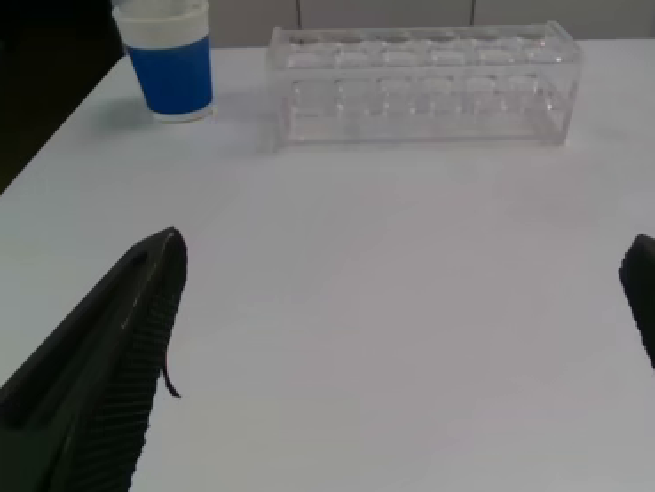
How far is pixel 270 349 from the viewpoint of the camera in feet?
0.990

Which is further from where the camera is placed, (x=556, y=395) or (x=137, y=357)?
(x=556, y=395)

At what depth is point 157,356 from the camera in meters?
0.103

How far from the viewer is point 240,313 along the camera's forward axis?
12.75 inches

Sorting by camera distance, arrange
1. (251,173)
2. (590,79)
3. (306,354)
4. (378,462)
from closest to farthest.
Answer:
(378,462), (306,354), (251,173), (590,79)

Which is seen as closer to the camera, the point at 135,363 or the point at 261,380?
the point at 135,363

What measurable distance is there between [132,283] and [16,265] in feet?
1.029

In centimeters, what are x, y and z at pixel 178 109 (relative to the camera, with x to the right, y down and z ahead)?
(-13.1, -12.0, 51.6)

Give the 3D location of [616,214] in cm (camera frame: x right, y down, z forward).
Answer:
(19.7, -2.2, 38.3)

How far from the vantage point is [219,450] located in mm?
256

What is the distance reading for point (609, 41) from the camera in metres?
0.638

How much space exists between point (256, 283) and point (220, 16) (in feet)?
3.613

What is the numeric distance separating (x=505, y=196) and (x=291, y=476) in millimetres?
253

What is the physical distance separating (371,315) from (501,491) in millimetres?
116

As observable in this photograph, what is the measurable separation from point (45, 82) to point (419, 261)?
2765mm

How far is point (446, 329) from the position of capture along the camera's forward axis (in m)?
0.307

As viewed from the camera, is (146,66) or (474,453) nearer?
(474,453)

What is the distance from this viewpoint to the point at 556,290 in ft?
1.070

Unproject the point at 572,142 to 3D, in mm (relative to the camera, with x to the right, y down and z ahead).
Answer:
(200, -84, 462)

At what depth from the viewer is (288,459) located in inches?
9.86

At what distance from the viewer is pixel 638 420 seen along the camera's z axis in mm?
256

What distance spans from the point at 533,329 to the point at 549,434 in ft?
0.216

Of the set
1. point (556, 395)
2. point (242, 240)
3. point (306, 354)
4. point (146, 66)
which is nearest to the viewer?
point (556, 395)
